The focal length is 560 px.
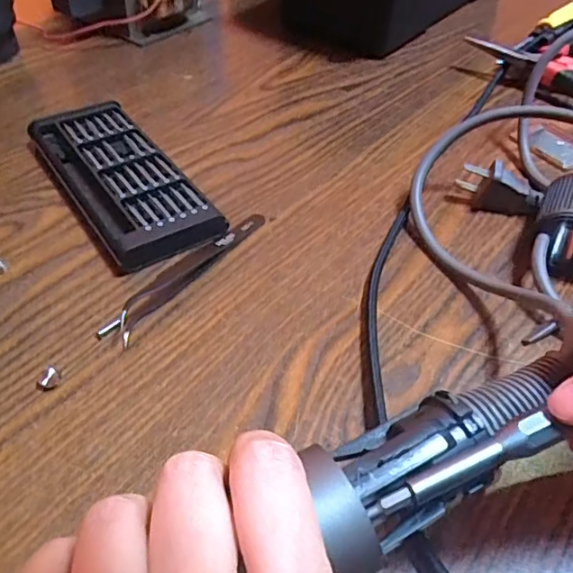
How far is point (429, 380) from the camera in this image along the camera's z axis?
10.04 inches

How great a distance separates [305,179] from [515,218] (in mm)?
132

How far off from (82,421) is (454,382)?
16.4 cm

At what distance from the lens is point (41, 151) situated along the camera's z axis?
364 millimetres

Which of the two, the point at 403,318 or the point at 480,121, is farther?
the point at 480,121

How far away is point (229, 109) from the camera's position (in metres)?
0.43

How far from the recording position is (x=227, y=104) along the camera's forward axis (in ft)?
1.42

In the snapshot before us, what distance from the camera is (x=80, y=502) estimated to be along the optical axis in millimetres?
211

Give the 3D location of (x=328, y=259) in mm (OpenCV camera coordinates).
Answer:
(23, -15, 312)

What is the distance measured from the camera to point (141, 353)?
262 mm

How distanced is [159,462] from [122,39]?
1.344 feet

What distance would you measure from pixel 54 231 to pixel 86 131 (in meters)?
0.09

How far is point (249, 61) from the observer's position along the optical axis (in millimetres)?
480

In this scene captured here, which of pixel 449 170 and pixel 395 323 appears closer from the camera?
pixel 395 323

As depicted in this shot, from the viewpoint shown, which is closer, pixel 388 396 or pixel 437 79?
pixel 388 396

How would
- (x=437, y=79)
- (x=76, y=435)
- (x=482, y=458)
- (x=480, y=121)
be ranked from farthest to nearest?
(x=437, y=79), (x=480, y=121), (x=76, y=435), (x=482, y=458)

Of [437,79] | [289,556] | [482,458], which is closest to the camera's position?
[289,556]

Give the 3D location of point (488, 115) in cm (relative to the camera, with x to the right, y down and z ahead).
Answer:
(11.8, -9.9, 32.6)

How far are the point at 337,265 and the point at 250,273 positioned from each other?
0.158 ft

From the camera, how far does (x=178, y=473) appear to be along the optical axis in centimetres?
13.4

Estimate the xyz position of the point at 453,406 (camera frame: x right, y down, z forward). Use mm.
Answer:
(48, 35, 162)

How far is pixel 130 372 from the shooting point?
253mm

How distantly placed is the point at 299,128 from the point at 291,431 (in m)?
0.25
